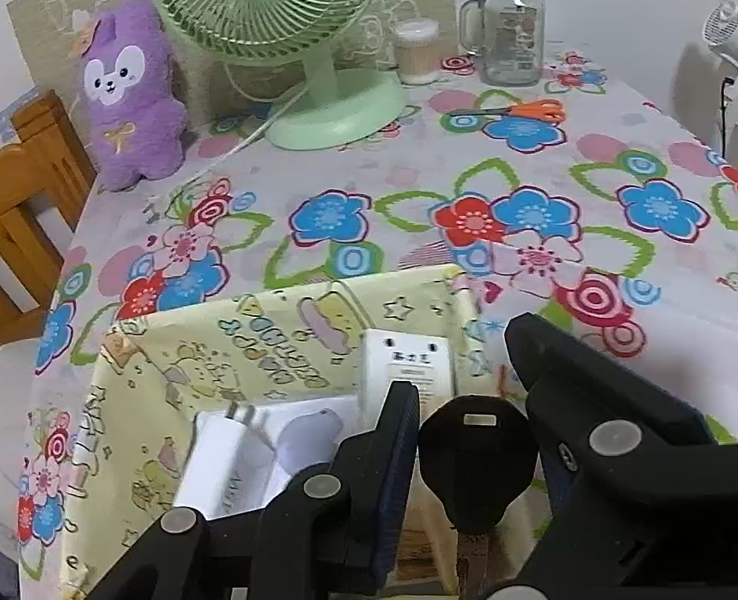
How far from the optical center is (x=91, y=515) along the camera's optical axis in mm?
183

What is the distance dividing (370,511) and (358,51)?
0.638 meters

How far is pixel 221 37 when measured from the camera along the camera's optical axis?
1.227ft

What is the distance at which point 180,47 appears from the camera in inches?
20.99

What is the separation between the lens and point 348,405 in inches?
10.95

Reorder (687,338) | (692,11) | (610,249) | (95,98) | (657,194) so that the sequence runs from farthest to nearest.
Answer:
(692,11) > (95,98) > (657,194) > (610,249) > (687,338)

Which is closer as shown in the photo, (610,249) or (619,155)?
(610,249)

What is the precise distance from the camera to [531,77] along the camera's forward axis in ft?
1.678

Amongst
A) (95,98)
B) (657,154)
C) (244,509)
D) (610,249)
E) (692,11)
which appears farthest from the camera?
(692,11)

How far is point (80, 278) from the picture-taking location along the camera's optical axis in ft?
1.465

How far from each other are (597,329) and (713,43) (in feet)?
2.007

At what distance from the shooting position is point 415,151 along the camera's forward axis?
46.4 cm

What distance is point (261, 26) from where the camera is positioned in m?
0.366

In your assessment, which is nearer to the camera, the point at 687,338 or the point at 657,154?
the point at 687,338

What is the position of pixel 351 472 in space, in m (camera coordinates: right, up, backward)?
(-0.004, -0.033, -0.089)

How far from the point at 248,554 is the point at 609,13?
0.820m

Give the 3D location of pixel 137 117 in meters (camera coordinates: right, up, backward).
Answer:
(-0.279, 0.201, -0.486)

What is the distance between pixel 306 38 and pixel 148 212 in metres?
0.253

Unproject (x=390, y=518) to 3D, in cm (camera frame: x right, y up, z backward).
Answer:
(0.2, -4.0, -8.3)

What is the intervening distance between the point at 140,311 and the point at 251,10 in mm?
272

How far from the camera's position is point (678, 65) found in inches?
26.62

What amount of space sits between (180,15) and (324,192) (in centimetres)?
22.6
